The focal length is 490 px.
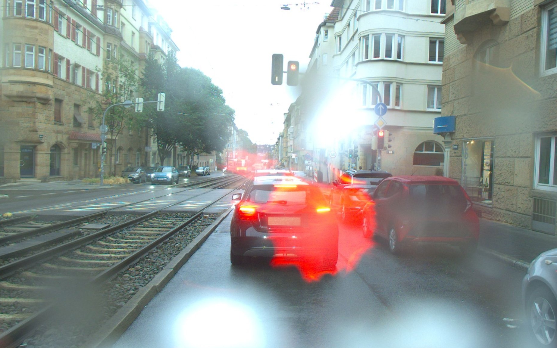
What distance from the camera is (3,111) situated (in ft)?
111

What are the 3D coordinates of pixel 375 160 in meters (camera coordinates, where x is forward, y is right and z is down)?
(39.20, 7.81, -1.03)

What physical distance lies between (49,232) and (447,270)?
905 centimetres

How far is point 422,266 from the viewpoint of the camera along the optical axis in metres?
8.32

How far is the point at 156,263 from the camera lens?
316 inches

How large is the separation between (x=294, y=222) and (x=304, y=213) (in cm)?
21

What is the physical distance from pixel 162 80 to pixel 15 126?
23.6 m

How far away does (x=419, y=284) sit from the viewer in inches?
352

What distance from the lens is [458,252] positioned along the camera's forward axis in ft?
29.1

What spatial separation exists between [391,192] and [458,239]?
161 centimetres

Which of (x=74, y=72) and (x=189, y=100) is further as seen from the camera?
(x=189, y=100)

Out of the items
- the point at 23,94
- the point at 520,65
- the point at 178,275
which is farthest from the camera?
the point at 23,94

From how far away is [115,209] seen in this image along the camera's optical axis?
1675 centimetres

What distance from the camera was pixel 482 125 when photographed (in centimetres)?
1584

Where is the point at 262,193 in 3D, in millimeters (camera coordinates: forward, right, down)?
(7621, -247, 284)

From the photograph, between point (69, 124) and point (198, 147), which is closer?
point (69, 124)

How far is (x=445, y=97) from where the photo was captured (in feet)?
62.7

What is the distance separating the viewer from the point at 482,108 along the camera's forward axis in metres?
15.8

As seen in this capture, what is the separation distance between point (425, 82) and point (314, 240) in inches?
1162

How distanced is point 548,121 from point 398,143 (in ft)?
73.5

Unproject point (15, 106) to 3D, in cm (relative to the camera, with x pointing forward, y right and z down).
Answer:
(3374, -1816, -443)

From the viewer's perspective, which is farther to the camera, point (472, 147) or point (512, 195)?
point (472, 147)

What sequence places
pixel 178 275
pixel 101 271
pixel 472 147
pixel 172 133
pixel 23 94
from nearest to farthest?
pixel 178 275
pixel 101 271
pixel 472 147
pixel 23 94
pixel 172 133
